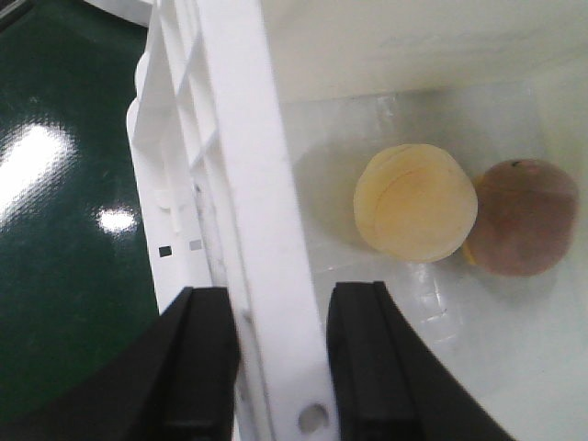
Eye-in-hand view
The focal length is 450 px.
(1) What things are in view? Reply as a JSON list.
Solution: ["white plastic container", "yellowish round object", "reddish-brown round object", "black gripper fingers", "dark green surface"]
(2) What depth would a depth sensor at the camera report for the yellow ball at pixel 415,201?
Solution: 30.1 cm from the camera.
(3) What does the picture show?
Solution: Black gripper fingers are at the rim of a white plastic container with two round objects inside, next to a dark, shiny green surface.
(4) Tell me the distance from the viewpoint to the point at 28,312.
Solution: I'd estimate 33.6 cm.
(5) Depth to the point at pixel 280,304, please.
Solution: I'd say 9.0 cm.
(6) The point at 288,177 nearer to the lens than the point at 188,52? Answer yes or no.
Solution: yes
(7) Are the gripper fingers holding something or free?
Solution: holding something
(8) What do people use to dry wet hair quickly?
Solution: a hair dryer
